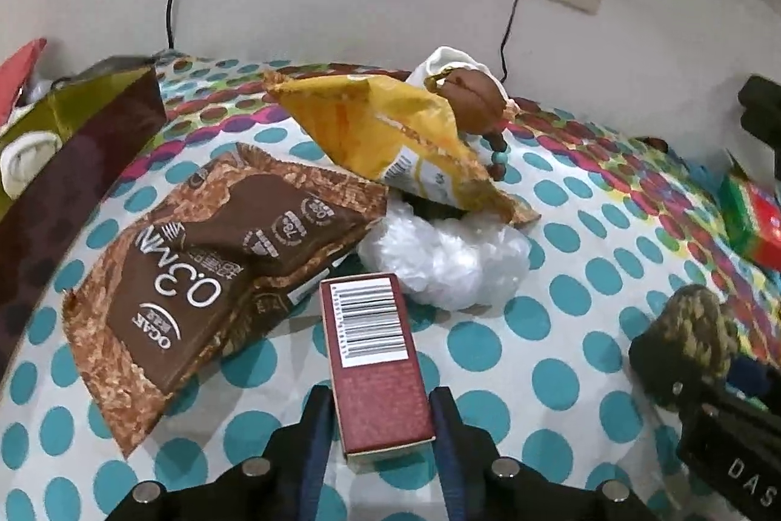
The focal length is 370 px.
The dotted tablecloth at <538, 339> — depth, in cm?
Roughly 15.6 centimeters.
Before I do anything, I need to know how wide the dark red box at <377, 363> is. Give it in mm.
Around 27 millimeters across.
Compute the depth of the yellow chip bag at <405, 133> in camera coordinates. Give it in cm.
The camera is 14.0 centimeters from the yellow chip bag at <405, 133>.
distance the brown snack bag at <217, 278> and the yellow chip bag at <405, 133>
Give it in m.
About 0.091 meters, straight-line.
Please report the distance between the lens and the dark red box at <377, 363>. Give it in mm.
About 115 millimeters from the camera.
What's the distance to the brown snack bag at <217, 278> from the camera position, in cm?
I'd estimate 11.8 centimeters.
